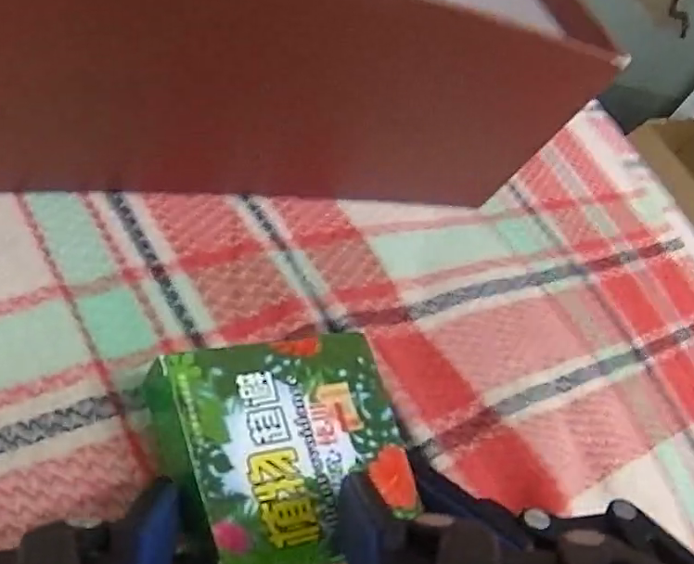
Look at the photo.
<question>Which has the larger distance to the camera, the surface at [208, 163] or the surface at [176, 94]?</question>
<answer>surface at [208, 163]</answer>
<question>Please verify whether the lens is less than 0.63 m from the surface at [479, 341].</question>
<answer>yes</answer>
<question>Where in the image do you see the small green printed box, and how far from the camera (in meters)?</question>
<answer>[284, 456], 0.157 m</answer>
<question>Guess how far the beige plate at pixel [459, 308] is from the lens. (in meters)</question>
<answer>beige plate not visible</answer>
